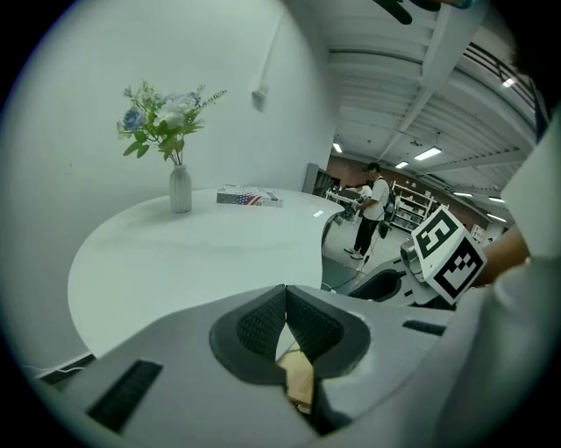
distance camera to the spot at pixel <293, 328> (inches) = 3.4
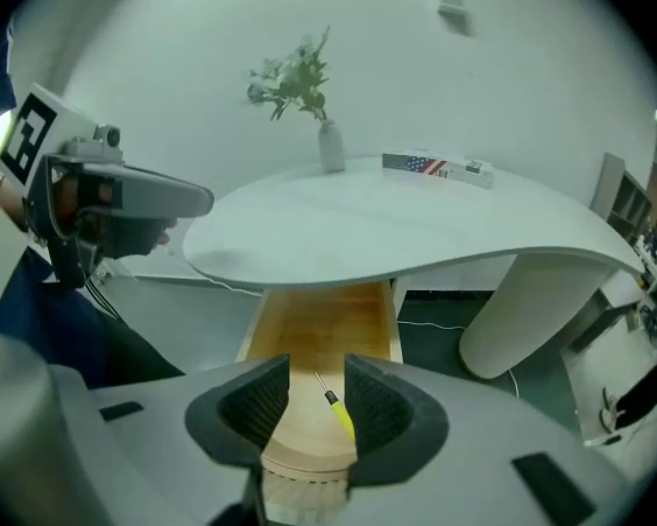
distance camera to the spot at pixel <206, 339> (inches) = 37.0
